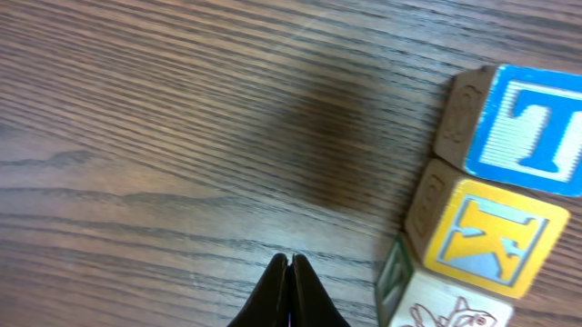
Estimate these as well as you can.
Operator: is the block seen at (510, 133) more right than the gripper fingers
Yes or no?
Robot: yes
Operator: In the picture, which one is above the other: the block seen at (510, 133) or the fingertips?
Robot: the block seen at (510, 133)
